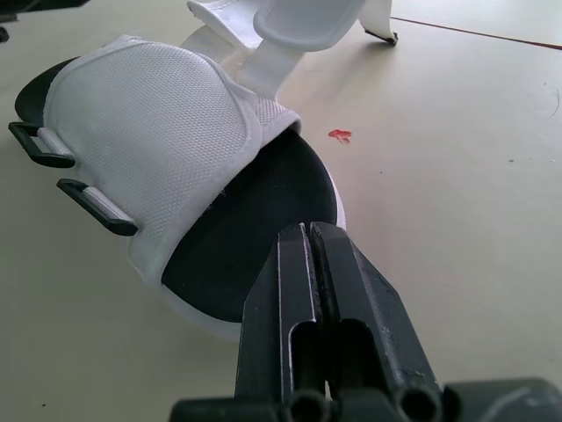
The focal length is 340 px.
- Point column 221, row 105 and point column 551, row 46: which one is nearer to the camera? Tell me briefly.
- Point column 221, row 105, I think.
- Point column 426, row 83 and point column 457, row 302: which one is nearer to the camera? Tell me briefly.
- Point column 457, row 302, I think.
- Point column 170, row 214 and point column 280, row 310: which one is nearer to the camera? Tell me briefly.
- Point column 280, row 310, I think.
